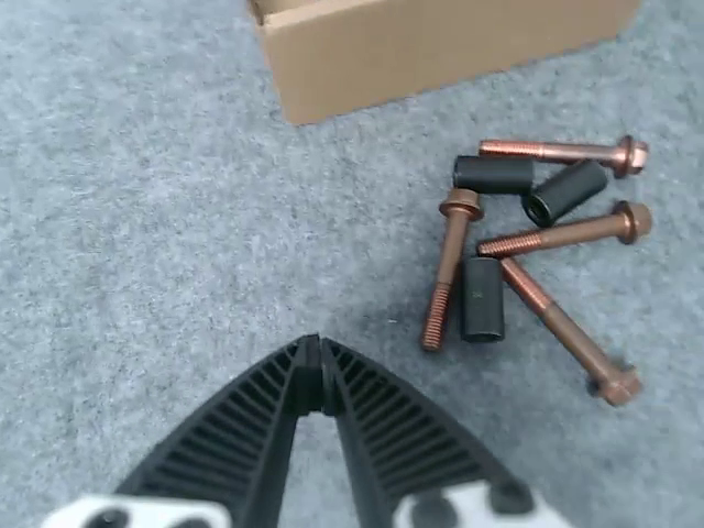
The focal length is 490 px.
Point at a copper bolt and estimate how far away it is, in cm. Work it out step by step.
Position in the image: (460, 208)
Edges: (423, 327), (468, 189)
Size in pixels = √((468 − 423)² + (327 − 189)²) = 145 px
True size ≈ 6.5 cm
Depth = focal length × true size / size in pixels = 490 × 6.5 / 145 = 22.0 cm
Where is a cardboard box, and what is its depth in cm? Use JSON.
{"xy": [343, 55], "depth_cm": 22.3}
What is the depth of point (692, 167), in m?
0.241
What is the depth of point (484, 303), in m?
0.208
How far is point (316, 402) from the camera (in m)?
0.121
